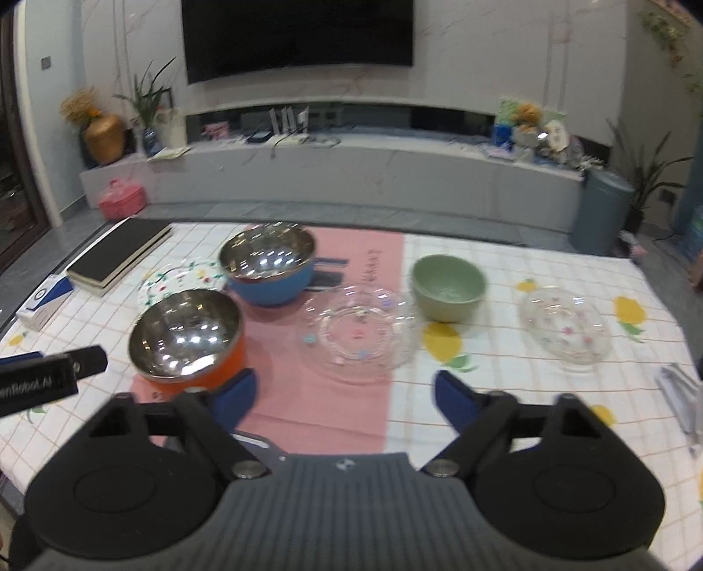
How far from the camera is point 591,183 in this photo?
3.778 ft

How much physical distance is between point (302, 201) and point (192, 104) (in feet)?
3.27

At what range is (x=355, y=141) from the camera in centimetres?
151.7

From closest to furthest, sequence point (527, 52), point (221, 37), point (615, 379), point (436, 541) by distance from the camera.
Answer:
point (436, 541)
point (615, 379)
point (527, 52)
point (221, 37)

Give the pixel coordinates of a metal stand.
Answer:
(681, 395)

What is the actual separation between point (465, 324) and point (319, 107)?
1.57m

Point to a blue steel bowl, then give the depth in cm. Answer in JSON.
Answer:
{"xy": [269, 266], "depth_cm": 44.4}

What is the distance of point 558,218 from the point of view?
1.42m

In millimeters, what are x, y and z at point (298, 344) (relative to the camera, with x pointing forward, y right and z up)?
(388, -57, -58)

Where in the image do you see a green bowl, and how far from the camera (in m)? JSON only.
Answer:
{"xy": [448, 288], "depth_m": 0.431}

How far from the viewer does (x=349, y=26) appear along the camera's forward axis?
1.17 m

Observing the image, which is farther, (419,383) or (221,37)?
(221,37)

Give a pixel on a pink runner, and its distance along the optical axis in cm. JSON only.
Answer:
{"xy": [334, 395], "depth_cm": 33.2}

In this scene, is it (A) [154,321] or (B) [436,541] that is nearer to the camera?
(B) [436,541]

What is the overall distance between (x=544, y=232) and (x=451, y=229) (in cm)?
54.2

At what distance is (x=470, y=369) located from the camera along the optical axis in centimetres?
35.2

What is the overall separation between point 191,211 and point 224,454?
1.89 meters

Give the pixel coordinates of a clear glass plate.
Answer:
(358, 332)

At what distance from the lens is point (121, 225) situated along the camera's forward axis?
1.975ft

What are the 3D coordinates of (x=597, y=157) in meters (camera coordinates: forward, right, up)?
(1.367, 1.460, 0.805)

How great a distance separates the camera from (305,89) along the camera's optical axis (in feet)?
4.93

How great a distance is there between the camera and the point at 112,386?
327 mm

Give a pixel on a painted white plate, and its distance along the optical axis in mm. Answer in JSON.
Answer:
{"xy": [178, 281], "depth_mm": 476}
